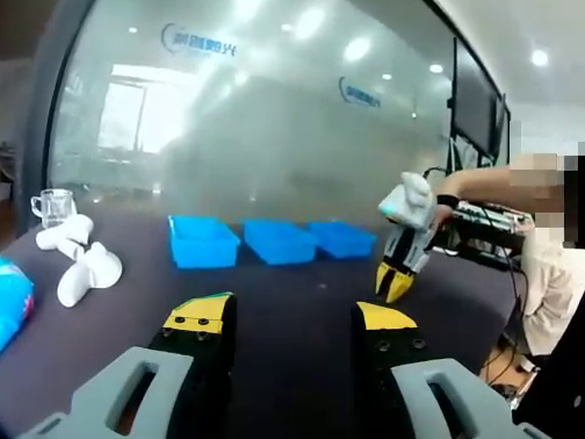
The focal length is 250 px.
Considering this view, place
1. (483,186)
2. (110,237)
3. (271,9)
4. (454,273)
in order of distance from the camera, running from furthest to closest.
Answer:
1. (271,9)
2. (454,273)
3. (110,237)
4. (483,186)

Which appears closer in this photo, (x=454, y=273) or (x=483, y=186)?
(x=483, y=186)

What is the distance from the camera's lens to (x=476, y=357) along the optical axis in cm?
21.5

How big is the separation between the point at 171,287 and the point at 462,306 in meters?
0.503

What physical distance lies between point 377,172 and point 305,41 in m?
0.629

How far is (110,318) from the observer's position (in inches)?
8.28

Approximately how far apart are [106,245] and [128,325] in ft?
0.861

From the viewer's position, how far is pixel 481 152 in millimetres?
831

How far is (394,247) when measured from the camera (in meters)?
0.397

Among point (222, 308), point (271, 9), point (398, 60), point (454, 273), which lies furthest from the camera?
point (398, 60)

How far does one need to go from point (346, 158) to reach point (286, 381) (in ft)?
2.770

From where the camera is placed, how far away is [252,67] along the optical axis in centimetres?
64.1

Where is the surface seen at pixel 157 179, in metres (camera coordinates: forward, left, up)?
(0.602, 0.377, 0.104)

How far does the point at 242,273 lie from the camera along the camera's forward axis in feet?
1.393

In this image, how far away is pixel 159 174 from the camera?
60.2 cm

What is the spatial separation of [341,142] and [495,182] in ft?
2.136

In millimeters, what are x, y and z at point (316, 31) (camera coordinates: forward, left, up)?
(701, -85, 681)

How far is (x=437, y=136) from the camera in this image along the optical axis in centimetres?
123.2

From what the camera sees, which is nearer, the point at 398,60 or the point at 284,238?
the point at 284,238

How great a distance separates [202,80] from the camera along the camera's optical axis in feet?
1.909

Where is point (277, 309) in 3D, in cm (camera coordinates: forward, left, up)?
(33.0, 2.1, -12.7)

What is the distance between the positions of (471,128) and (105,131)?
1252 millimetres

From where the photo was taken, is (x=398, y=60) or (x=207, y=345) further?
(x=398, y=60)
